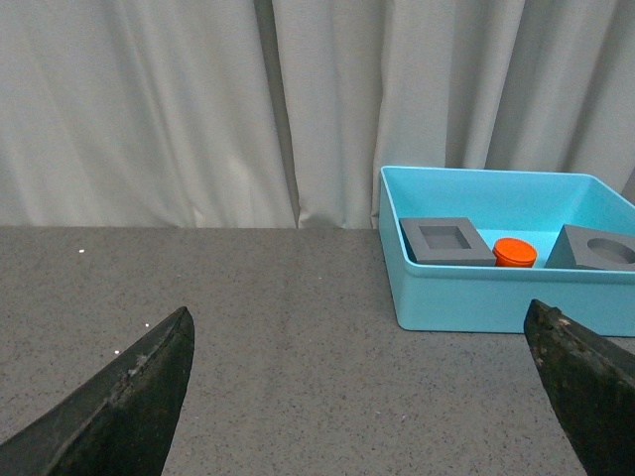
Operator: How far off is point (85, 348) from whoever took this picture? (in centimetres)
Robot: Roughly 42 centimetres
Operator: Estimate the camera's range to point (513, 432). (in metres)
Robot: Roughly 0.35 metres
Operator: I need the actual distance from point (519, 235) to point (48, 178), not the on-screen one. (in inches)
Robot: Roughly 28 inches
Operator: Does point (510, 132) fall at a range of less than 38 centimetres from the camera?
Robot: Nope
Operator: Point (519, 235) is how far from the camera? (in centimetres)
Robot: Roughly 62 centimetres
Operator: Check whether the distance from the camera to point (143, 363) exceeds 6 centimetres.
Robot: Yep
